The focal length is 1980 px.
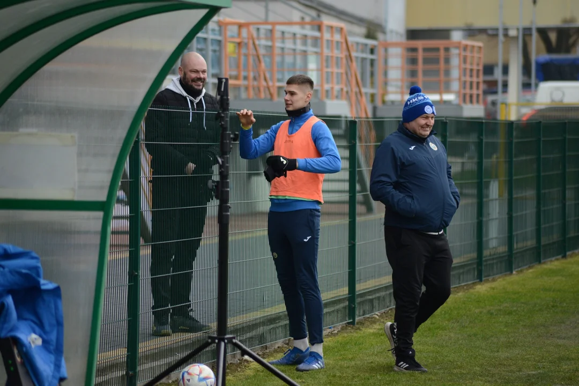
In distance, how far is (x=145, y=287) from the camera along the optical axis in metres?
12.8

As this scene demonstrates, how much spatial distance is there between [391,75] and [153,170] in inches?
2306

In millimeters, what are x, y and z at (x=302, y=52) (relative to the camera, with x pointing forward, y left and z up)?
(47031, -313, 3338)

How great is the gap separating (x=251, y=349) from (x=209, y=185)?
479 cm

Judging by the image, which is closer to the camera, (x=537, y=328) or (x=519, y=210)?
(x=537, y=328)

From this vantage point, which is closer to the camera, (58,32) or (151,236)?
(58,32)

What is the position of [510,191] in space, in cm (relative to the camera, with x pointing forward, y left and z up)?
(2594, -290, 2)

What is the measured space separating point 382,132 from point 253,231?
4.95 metres

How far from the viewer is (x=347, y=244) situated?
18.5 m

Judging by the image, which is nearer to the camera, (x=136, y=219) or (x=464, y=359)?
(x=136, y=219)

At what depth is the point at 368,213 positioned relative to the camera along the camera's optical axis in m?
19.3

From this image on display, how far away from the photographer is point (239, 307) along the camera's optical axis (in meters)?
15.0

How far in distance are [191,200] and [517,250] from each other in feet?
44.5

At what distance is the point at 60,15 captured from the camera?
9781 millimetres

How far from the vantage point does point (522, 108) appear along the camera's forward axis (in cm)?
6981

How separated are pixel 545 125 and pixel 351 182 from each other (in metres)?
10.6

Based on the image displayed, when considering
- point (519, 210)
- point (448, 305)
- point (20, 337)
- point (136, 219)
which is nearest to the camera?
point (20, 337)

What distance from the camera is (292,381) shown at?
11.6 meters

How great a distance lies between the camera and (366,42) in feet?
186

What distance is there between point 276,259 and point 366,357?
188 cm

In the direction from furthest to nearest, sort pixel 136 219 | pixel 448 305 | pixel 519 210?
pixel 519 210 > pixel 448 305 > pixel 136 219

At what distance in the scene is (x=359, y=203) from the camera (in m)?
18.8

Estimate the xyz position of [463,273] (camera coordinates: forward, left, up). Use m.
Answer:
(23.39, -2.06, -0.96)
